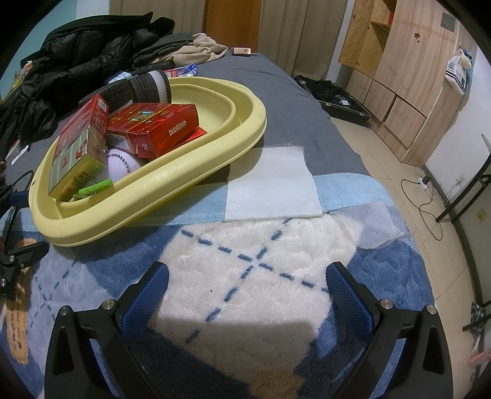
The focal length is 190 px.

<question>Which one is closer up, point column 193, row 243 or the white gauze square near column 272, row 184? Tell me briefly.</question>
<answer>Going with point column 193, row 243.</answer>
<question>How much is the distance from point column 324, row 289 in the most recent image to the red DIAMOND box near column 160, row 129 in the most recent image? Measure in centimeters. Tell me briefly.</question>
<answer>15.2 centimetres or so.</answer>
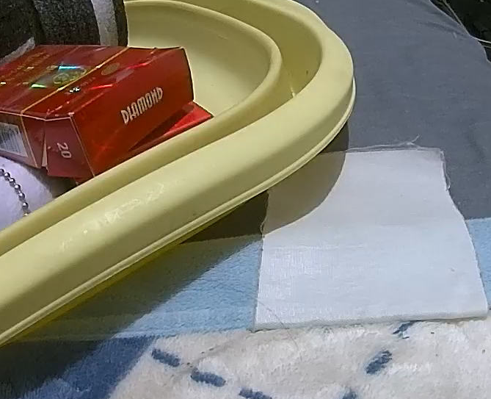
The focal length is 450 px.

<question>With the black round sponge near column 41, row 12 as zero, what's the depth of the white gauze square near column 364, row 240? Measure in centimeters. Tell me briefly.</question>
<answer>Roughly -4.7 centimetres.</answer>
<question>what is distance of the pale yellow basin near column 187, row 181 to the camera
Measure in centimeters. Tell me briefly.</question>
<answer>I'd say 12.1 centimetres.</answer>
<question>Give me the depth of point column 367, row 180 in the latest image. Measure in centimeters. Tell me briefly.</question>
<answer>Depth: 17.1 centimetres.</answer>
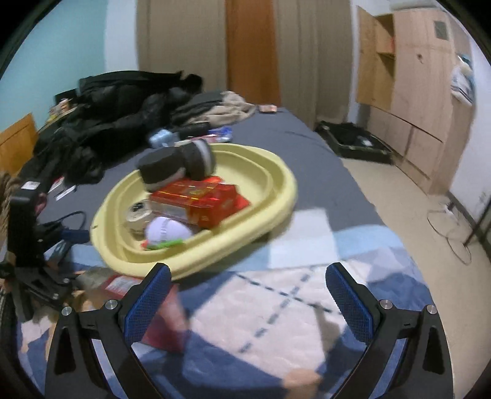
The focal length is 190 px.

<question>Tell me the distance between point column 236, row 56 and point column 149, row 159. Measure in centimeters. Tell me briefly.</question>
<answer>About 156.2 centimetres.</answer>
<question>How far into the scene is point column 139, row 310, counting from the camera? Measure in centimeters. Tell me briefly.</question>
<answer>Estimated at 7.0 centimetres.</answer>
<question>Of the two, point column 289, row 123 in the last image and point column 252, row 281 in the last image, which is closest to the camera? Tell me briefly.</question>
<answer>Looks like point column 252, row 281 in the last image.</answer>
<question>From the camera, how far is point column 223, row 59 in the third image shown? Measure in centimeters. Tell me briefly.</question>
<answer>Maybe 125.2 centimetres.</answer>
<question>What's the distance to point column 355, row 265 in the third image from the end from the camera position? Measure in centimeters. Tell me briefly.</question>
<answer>It's about 11.1 centimetres away.</answer>
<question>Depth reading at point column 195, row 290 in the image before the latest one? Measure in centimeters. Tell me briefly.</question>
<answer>Depth: 13.6 centimetres.</answer>
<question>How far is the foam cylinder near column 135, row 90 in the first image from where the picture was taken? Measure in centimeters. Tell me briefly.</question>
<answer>I'd estimate 15.5 centimetres.</answer>
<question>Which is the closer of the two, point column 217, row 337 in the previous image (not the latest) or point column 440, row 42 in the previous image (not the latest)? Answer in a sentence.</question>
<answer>Point column 217, row 337 in the previous image (not the latest) is closest.</answer>
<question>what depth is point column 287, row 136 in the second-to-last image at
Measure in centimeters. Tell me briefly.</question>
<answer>Somewhere near 13.6 centimetres.</answer>
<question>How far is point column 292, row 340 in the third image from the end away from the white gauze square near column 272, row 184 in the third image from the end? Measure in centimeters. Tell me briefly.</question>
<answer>Straight line: 11.1 centimetres.</answer>
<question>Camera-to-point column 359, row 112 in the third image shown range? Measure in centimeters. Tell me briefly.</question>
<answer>Roughly 168.2 centimetres.</answer>
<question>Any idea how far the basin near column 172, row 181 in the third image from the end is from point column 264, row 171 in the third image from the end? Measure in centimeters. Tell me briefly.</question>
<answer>Roughly 8.1 centimetres in a straight line.</answer>
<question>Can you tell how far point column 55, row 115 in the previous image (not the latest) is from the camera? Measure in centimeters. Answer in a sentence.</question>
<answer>The camera is 13.3 centimetres from point column 55, row 115 in the previous image (not the latest).</answer>
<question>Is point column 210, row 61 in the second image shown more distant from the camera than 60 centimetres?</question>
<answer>no</answer>
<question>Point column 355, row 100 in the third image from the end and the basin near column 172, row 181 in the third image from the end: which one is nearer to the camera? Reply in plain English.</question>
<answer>The basin near column 172, row 181 in the third image from the end.</answer>
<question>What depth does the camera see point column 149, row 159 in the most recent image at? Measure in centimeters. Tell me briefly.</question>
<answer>23.7 centimetres, roughly.</answer>
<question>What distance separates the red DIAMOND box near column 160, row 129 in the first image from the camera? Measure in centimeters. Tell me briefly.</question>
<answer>It's about 12.0 centimetres away.</answer>
